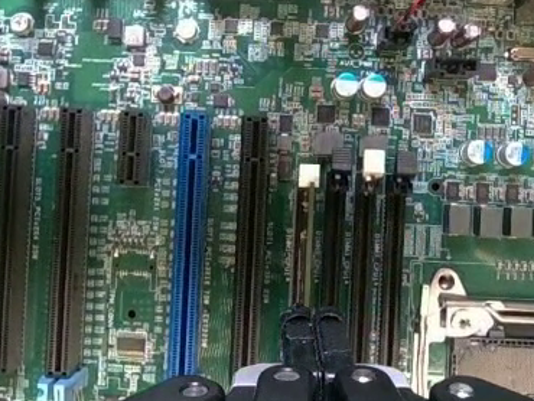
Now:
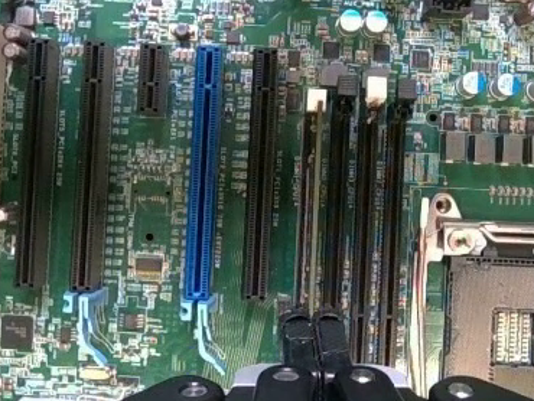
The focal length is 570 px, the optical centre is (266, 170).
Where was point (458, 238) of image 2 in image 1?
[462, 318]
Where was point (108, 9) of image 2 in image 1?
[87, 69]
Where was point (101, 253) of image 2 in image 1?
[80, 331]
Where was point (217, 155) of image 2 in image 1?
[203, 227]
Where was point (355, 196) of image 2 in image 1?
[351, 271]
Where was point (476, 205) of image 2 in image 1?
[482, 282]
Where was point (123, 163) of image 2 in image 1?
[103, 236]
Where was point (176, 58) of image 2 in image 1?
[160, 123]
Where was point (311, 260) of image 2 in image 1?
hidden
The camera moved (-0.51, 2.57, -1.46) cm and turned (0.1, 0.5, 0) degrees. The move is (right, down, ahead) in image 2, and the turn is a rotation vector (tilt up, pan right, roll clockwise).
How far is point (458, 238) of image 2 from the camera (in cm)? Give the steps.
Same point in image 1: (462, 318)
Lens distortion: small
Corrected for the turn = (462, 318) rotated by (-0.1, -0.5, 0) degrees = (457, 319)
Shift in y = 319 - 238 = 81 px
Pixels from centre = 319 - 170 = 149 px
Depth = (focal length * move down - pixels from centre * move ahead) / shift = (570 * 2.57 - 149 * (-1.46)) / 81 = (1464.9 - (-217.54)) / 81 = 1682.44 / 81 = 20.8 cm
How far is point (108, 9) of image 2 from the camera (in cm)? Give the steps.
Same point in image 1: (87, 69)
Lens distortion: small
Corrected for the turn = (87, 69) rotated by (-0.1, -0.5, 0) degrees = (82, 70)
Shift in y = 70 - 9 = 61 px
Pixels from centre = 70 - 170 = -100 px
Depth = (focal length * move down - pixels from centre * move ahead) / shift = (570 * 2.57 - (-100) * (-1.46)) / 61 = (1464.9 - 146) / 61 = 1318.9 / 61 = 21.6 cm
